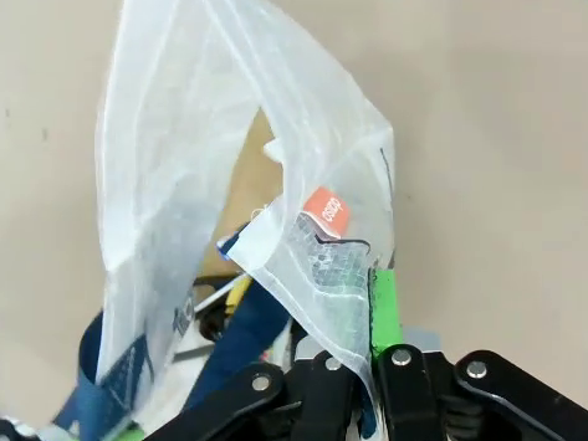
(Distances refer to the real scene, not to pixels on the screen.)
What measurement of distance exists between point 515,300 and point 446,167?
0.486 ft

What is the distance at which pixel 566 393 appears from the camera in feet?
1.351

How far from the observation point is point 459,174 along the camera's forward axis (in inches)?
14.49

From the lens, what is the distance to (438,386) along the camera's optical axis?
100mm

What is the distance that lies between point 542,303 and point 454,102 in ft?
0.703

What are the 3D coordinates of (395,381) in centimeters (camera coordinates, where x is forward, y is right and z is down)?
(9.8, 2.3, 3.7)

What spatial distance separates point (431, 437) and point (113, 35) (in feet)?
1.339

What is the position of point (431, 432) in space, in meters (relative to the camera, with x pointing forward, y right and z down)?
(0.080, 0.027, 0.043)

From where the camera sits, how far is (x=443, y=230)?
1.254ft

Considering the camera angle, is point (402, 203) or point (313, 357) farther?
point (402, 203)

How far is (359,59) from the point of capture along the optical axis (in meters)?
0.353

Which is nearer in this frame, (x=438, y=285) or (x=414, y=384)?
(x=414, y=384)

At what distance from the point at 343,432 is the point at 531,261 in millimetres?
360

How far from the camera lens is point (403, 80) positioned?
354 millimetres

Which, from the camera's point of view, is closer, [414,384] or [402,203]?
[414,384]

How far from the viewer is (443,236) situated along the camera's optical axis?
15.10 inches

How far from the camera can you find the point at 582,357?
1.307 ft
